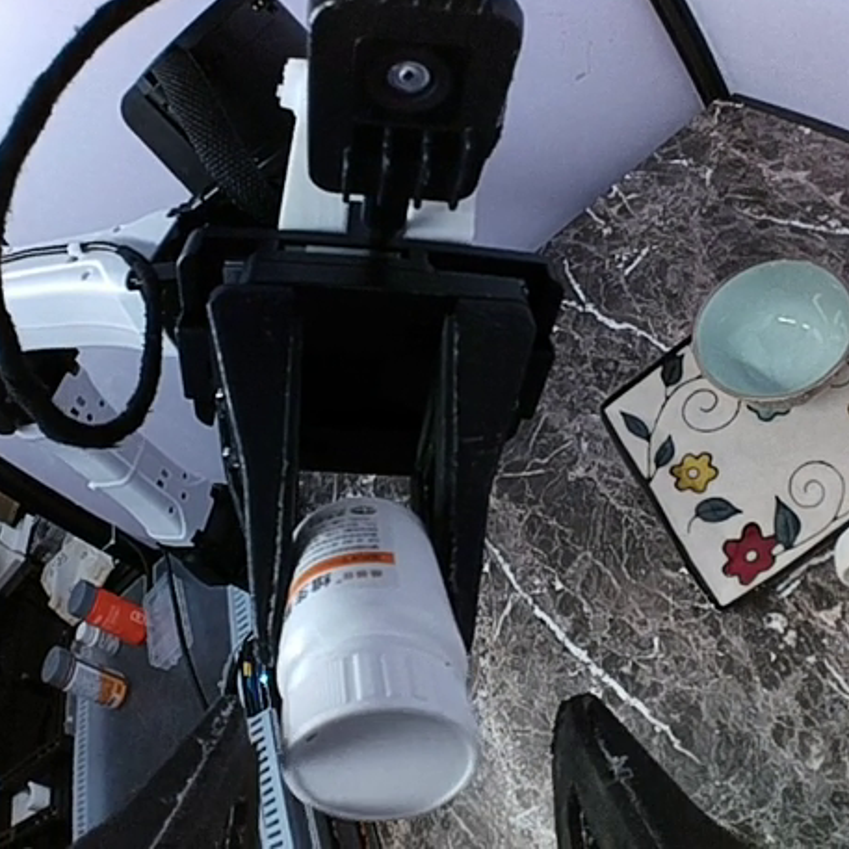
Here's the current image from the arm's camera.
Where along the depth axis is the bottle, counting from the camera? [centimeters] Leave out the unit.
8.3
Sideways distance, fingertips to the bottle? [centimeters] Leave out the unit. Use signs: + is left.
+0.5
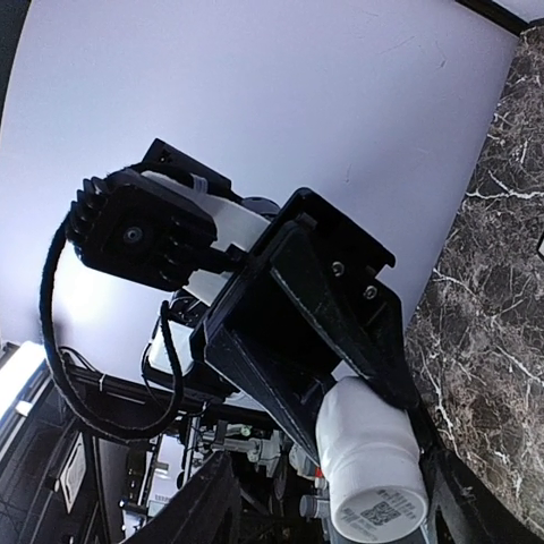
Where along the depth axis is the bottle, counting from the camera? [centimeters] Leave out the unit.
9.5
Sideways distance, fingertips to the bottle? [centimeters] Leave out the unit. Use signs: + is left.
-1.0
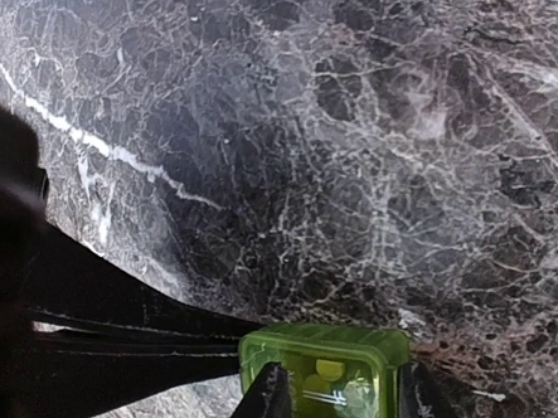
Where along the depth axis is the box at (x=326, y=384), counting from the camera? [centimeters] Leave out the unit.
8.6
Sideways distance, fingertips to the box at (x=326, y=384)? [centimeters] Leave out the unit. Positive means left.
+0.4
